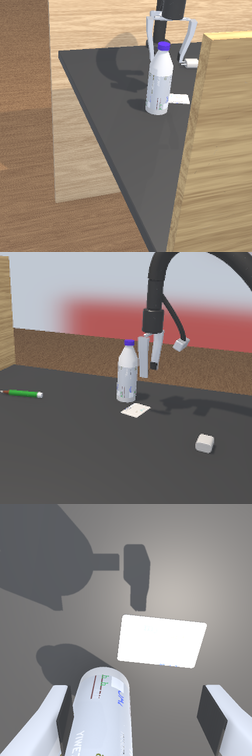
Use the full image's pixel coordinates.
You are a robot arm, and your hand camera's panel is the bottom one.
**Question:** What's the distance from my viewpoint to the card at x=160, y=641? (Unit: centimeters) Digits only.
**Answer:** 21.4

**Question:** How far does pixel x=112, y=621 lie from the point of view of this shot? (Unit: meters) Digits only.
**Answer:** 0.205

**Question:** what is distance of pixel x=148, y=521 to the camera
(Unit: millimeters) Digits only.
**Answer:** 170

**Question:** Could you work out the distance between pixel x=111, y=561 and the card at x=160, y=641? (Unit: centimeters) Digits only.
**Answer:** 9.5

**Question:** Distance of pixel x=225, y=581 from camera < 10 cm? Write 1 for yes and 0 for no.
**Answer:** 0

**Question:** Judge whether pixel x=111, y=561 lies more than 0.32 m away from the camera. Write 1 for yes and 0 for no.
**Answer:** 0

